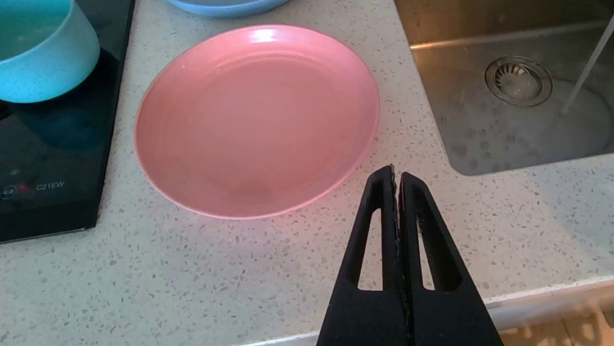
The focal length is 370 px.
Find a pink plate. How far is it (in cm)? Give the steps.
Position in the image: (258, 119)
Opposite edges: (135, 122), (378, 122)
Size in the image = 378 − 135 = 243 px
Real size ≈ 20.7 cm
Distance from the camera = focal length × real size / size in the image = 370 × 20.7 / 243 = 31.5 cm
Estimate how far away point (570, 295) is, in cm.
27.9
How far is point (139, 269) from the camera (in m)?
0.277
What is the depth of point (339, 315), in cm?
8.0
